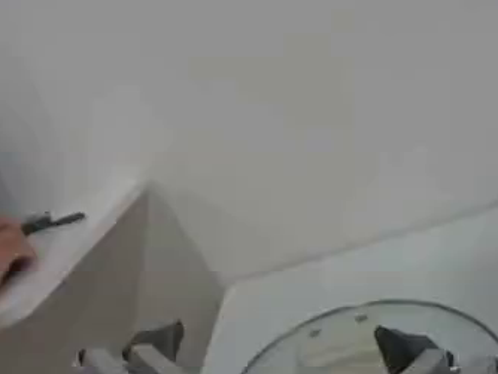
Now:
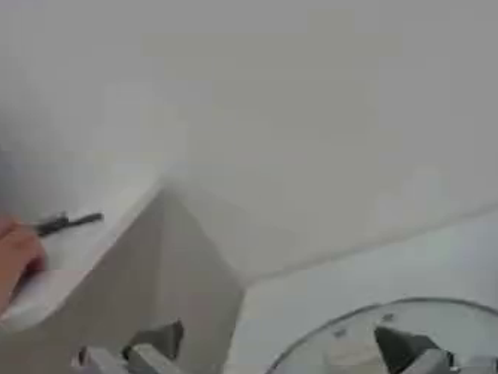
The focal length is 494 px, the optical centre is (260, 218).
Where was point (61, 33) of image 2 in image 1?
[46, 34]
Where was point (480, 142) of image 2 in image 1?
[455, 149]
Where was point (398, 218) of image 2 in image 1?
[375, 221]
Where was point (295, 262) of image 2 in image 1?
[275, 263]
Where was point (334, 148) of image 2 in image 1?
[314, 152]
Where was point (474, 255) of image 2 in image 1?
[446, 259]
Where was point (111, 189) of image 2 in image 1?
[92, 188]
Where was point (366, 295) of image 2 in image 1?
[341, 297]
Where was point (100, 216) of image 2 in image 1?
[82, 216]
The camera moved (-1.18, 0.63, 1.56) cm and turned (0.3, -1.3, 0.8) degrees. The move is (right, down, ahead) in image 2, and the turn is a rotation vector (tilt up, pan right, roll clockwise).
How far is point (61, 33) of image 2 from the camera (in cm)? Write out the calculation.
In image 1: (46, 34)
Lens distortion: small
Corrected for the turn = (46, 34) rotated by (-0.3, 1.3, -0.8) degrees = (57, 42)
Disparity in y = 42 - 33 = 9 px, too small to triangulate
Depth ≈ 67.7 cm
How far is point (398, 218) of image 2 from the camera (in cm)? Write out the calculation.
In image 1: (375, 221)
Lens distortion: small
Corrected for the turn = (375, 221) rotated by (-0.3, 1.3, -0.8) degrees = (387, 222)
Disparity in x = 387 - 398 = -11 px
Pixels from centre = 387 - 260 = 127 px
Depth = (focal length * move right - pixels from centre * move ahead) / disparity = (494 * (-1.18) - 127 * 1.56) / (-11) = (-582.92 - 198.12) / (-11) = -781.04 / (-11) = 71.0 cm
